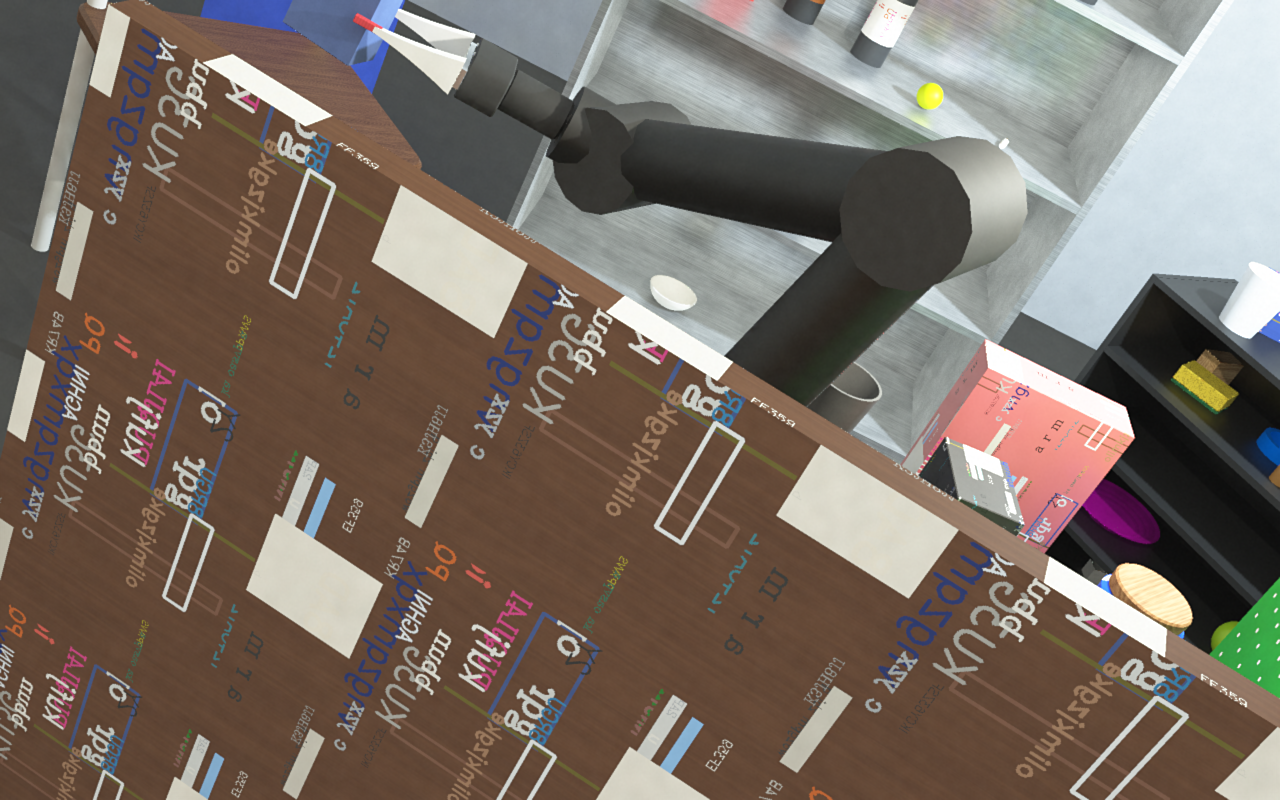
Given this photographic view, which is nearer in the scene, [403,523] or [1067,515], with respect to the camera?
[403,523]

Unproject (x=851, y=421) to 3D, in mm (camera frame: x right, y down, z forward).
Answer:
(220, 22, 1458)

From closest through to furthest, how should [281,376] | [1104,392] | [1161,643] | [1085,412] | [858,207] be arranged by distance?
[1161,643] < [281,376] < [858,207] < [1085,412] < [1104,392]

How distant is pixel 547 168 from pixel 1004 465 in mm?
1440

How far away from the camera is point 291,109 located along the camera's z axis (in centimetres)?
56.4

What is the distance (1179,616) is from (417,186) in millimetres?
980

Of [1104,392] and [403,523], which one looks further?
[1104,392]

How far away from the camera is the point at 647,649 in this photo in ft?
1.960

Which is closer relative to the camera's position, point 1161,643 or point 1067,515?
point 1161,643

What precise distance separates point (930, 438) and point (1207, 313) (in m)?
1.125

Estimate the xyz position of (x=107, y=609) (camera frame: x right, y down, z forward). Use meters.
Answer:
(-0.269, 0.106, 0.710)

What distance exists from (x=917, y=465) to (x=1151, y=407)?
1.442 metres

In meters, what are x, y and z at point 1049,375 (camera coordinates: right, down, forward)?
(0.407, -0.024, 1.394)

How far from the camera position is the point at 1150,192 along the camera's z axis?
3891 mm

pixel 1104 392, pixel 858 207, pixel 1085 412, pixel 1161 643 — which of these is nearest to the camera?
pixel 1161 643

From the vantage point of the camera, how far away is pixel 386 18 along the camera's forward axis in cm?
131.8

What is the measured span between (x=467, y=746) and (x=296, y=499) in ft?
0.461

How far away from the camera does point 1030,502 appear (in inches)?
55.68

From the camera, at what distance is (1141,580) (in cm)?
131.5

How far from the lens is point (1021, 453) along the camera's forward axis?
4.555 ft

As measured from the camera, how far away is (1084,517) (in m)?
2.558

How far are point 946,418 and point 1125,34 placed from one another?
986 mm

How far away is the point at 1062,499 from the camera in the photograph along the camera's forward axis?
1.407 m
